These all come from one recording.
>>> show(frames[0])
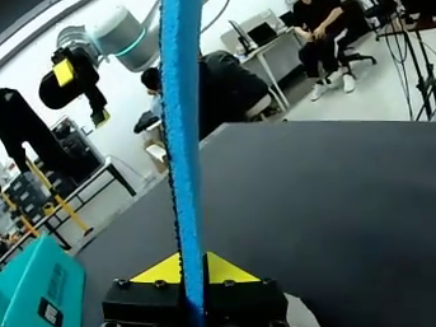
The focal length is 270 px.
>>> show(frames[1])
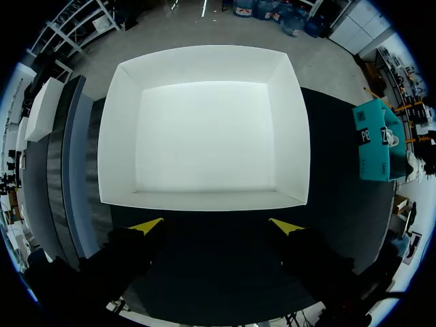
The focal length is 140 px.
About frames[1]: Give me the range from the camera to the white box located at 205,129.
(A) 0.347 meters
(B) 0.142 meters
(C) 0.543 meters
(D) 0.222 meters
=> A
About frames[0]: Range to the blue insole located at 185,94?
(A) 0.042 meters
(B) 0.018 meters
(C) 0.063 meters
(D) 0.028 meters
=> C
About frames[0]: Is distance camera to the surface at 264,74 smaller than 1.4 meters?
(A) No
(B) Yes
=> A
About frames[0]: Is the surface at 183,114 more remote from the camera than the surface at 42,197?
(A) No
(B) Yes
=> A
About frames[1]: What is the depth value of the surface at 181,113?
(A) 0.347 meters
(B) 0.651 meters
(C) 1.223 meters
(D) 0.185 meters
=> A
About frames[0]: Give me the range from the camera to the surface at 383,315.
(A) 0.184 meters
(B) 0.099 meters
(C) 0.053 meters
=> A
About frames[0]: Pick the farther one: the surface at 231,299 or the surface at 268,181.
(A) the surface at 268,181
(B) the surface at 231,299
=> A
